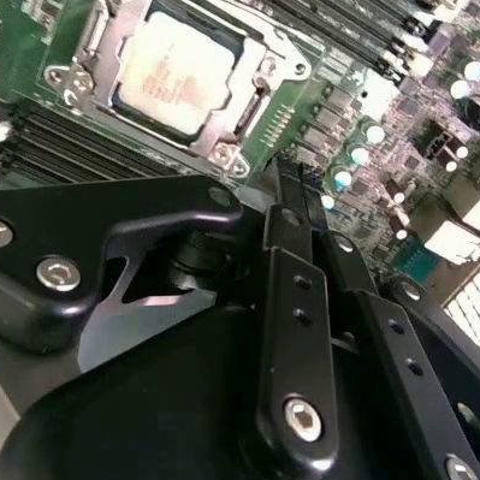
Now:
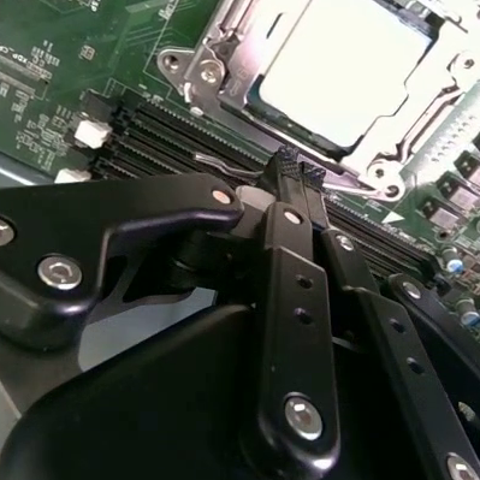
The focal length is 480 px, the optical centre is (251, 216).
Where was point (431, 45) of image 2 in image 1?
[239, 55]
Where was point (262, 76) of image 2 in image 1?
[120, 83]
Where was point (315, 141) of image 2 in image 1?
[170, 131]
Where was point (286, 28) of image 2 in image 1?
[131, 47]
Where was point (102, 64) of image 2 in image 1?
[5, 79]
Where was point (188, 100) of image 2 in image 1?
[69, 103]
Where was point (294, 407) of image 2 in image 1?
on the gripper
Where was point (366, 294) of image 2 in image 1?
on the gripper
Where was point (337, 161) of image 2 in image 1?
[188, 147]
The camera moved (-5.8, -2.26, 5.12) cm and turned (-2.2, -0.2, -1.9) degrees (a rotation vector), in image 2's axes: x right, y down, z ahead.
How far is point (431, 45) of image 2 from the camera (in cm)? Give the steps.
In image 1: (239, 55)
Lens distortion: small
With the camera's turn undone = (239, 55) rotated by (2.2, 0.2, 1.9) degrees = (246, 34)
Parallax in x = 246 - 431 = -185 px
Pixels from centre = 246 - 251 = -5 px
Depth = (focal length * move right - pixels from centre * move ahead) / parallax = (480 * (-5.8) - (-5) * 5.12) / (-185) = (-2784 - (-25.6)) / (-185) = -2758.4 / (-185) = 14.9 cm
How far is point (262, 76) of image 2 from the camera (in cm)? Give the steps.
In image 1: (120, 83)
Lens distortion: small
With the camera's turn undone = (120, 83) rotated by (2.2, 0.2, 1.9) degrees = (125, 59)
Parallax in x = 125 - 262 = -137 px
Pixels from centre = 125 - 251 = -126 px
Depth = (focal length * move right - pixels from centre * move ahead) / parallax = (480 * (-5.8) - (-126) * 5.12) / (-137) = (-2784 - (-645.12)) / (-137) = -2138.88 / (-137) = 15.6 cm
